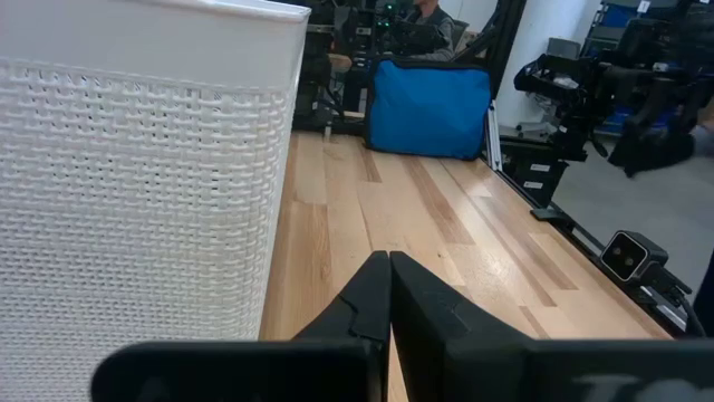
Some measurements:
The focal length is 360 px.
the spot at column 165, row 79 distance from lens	12 centimeters
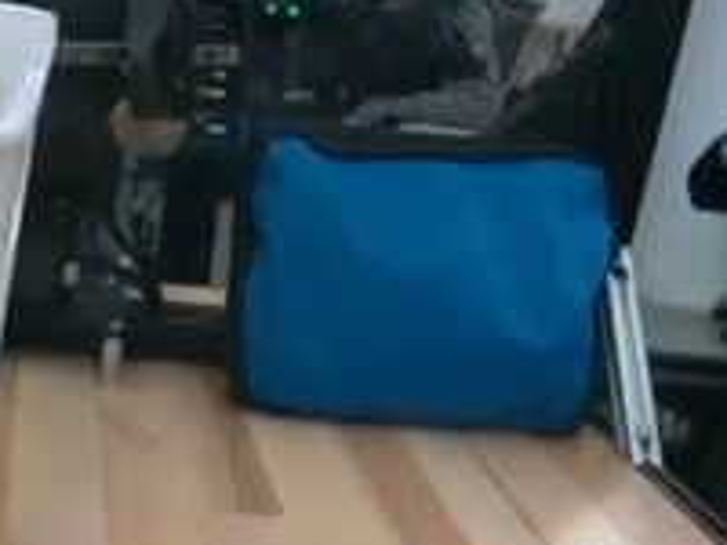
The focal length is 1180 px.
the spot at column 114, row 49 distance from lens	58 centimeters
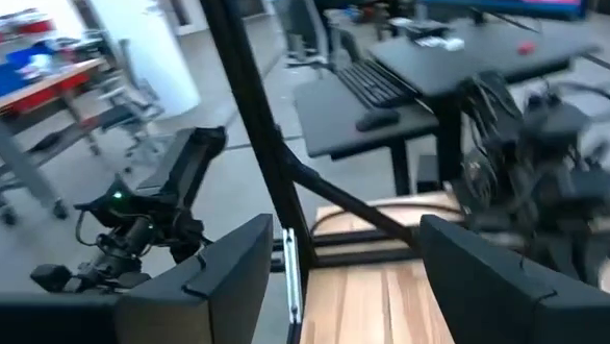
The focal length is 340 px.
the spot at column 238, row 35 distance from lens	43 centimeters
